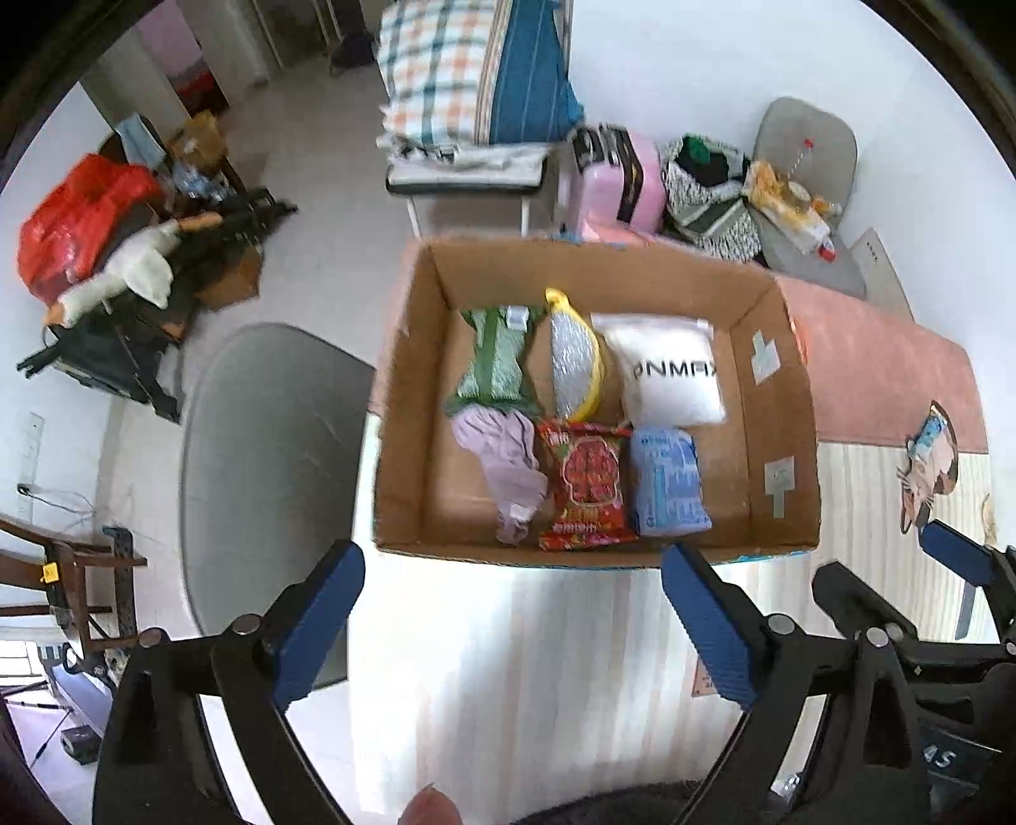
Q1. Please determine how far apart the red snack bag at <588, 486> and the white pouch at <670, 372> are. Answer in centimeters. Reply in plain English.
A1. The vector from the red snack bag at <588, 486> to the white pouch at <670, 372> has a length of 12.4 cm.

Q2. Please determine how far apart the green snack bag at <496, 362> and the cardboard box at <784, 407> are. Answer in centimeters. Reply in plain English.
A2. The vector from the green snack bag at <496, 362> to the cardboard box at <784, 407> has a length of 27.0 cm.

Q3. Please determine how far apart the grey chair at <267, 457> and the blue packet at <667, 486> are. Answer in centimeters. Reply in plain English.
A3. The vector from the grey chair at <267, 457> to the blue packet at <667, 486> has a length of 36.0 cm.

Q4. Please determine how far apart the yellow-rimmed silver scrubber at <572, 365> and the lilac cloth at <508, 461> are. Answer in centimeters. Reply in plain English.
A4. The vector from the yellow-rimmed silver scrubber at <572, 365> to the lilac cloth at <508, 461> has a length of 10.9 cm.

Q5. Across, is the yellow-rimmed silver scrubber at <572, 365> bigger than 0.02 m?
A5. yep

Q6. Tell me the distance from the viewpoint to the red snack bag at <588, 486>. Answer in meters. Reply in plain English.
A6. The red snack bag at <588, 486> lies at roughly 0.319 m from the camera.

